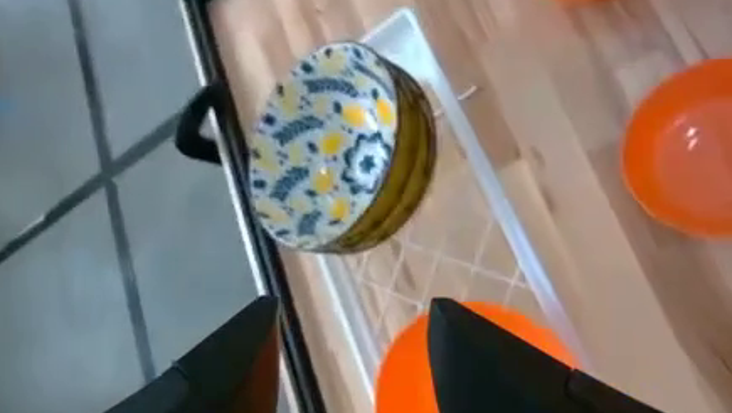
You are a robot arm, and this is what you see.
Work out how far the spot at [297, 34] is from the camera's viewpoint. Give it in mm. Reply in plain English.
Answer: About 633 mm.
Give the 3D distance separating the spot at [392, 405] and the spot at [14, 327]. Give it in mm. Reply in plain English.
Answer: That's roughly 2542 mm.
Please tell me whether the spot at [14, 327] or the spot at [392, 405] is farther from the camera. Reply in plain English.
Answer: It would be the spot at [14, 327].
From this vantage point, how far off is the spot at [9, 14]? Give it in mm. Reply in plain English.
Answer: About 2591 mm.
Looking at this photo, what's the depth of the spot at [710, 390]? Give it in mm. Reply in plain English.
Answer: The spot at [710, 390] sits about 403 mm away.
I want the depth gap: how far behind the spot at [554, 73] is the spot at [2, 361]? Give it in mm. Reply in plain English.
Answer: It's 1790 mm deeper.
What is the true 3D distance from the spot at [710, 390] to the spot at [297, 34]? Give it in mm. Reply in plain English.
Answer: About 516 mm apart.
Find the real distance, not the image one, between the spot at [2, 361] and the spot at [554, 73]. Give it in mm. Reply in plain English.
Answer: Roughly 2668 mm.
